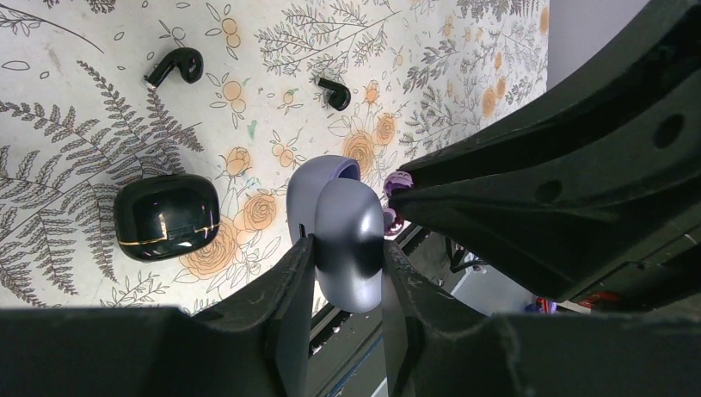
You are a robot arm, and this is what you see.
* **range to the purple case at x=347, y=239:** 13.5 cm
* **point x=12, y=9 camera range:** 15.2 cm
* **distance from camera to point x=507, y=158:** 13.8 cm
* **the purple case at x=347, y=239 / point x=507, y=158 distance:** 6.7 cm
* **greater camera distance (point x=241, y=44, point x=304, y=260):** point x=241, y=44
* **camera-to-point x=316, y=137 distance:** 28.4 cm
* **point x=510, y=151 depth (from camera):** 13.5 cm
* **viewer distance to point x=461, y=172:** 15.4 cm
